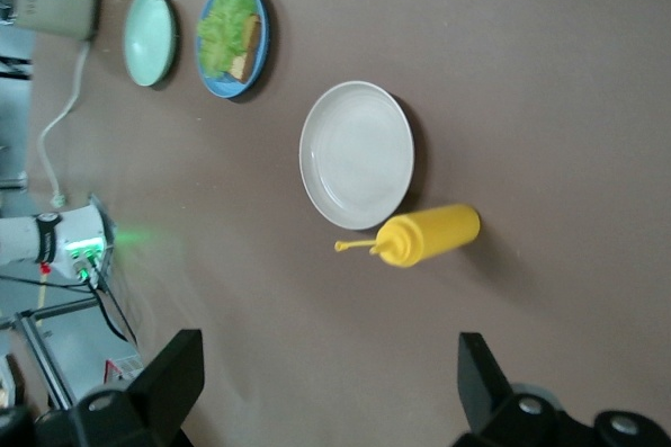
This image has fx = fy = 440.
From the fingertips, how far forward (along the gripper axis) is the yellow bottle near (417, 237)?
23.2 centimetres
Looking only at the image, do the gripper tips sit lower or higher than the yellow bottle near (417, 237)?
lower
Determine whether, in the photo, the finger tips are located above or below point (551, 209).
below
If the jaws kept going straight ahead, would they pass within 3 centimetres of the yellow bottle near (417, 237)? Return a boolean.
false
